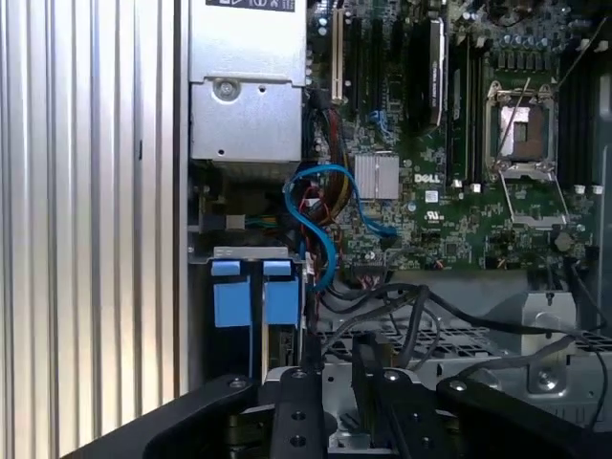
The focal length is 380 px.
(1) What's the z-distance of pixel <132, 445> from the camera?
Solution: 81 mm
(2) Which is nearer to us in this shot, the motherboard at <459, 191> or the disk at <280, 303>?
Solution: The disk
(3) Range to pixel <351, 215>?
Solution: 370 mm
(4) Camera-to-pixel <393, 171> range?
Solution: 368 mm
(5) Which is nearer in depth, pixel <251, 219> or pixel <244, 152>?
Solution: Pixel <244, 152>
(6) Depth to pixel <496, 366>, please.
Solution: 270 mm
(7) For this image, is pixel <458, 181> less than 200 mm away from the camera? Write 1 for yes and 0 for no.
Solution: 0
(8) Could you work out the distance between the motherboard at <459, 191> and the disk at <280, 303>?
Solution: 247 mm
